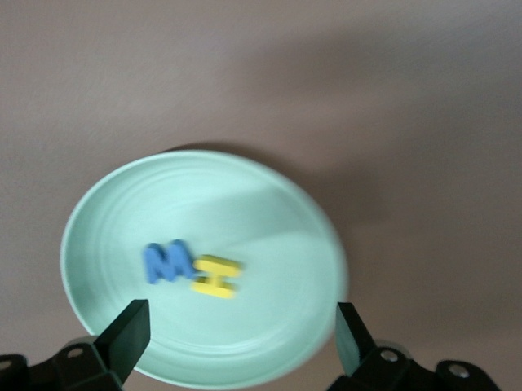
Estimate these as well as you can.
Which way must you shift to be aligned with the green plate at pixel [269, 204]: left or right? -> right
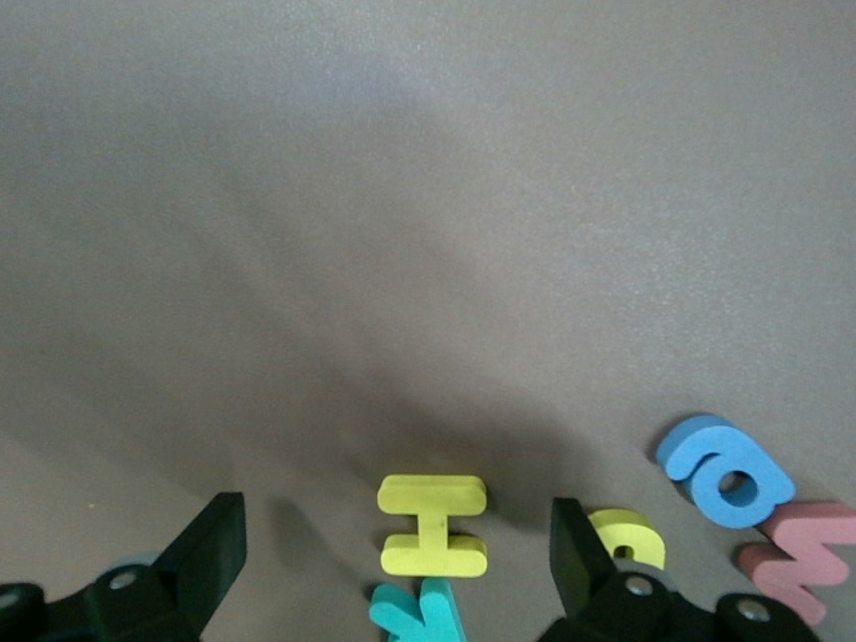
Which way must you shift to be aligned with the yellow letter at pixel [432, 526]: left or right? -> right
